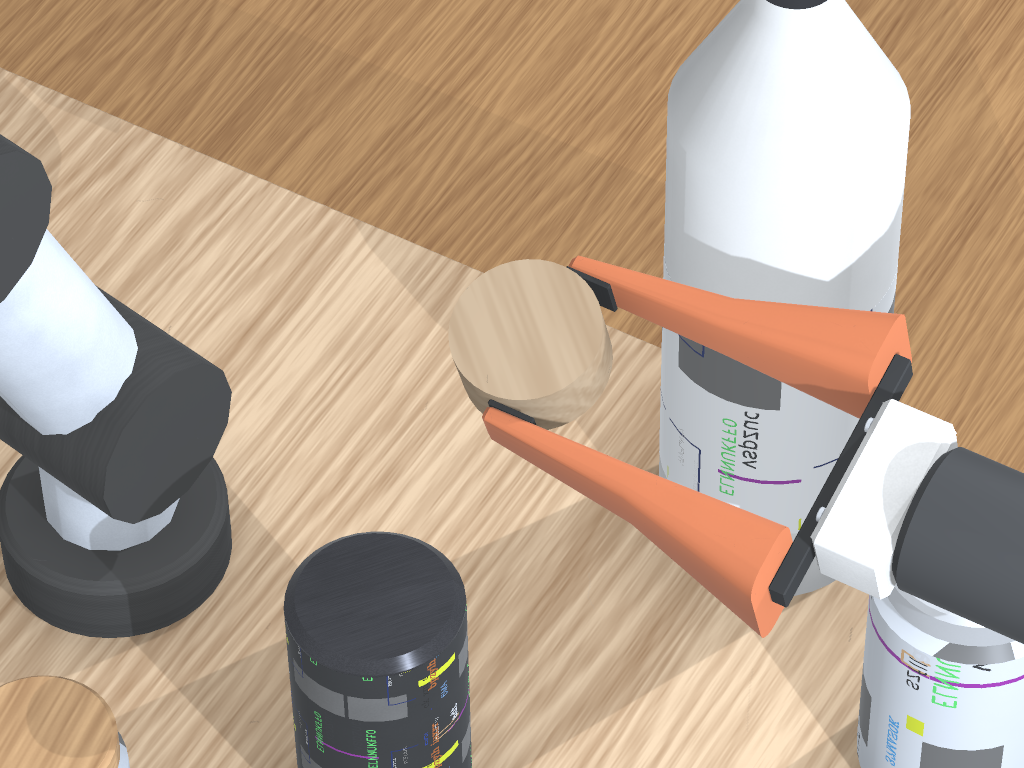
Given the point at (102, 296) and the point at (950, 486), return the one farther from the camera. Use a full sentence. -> Of the point at (102, 296) and the point at (950, 486), the camera is farther from the point at (102, 296).
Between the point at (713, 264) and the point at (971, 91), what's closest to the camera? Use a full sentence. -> From the camera's viewpoint, the closer of the point at (713, 264) and the point at (971, 91) is the point at (713, 264).
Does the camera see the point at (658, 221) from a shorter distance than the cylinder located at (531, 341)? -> No.
